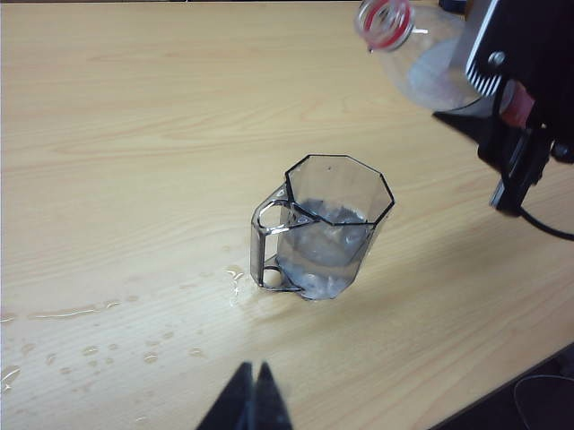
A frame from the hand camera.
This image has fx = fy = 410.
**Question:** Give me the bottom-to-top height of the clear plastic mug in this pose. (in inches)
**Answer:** 4.1 inches

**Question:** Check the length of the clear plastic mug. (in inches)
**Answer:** 5.1 inches

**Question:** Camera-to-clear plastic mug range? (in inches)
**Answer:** 13.7 inches

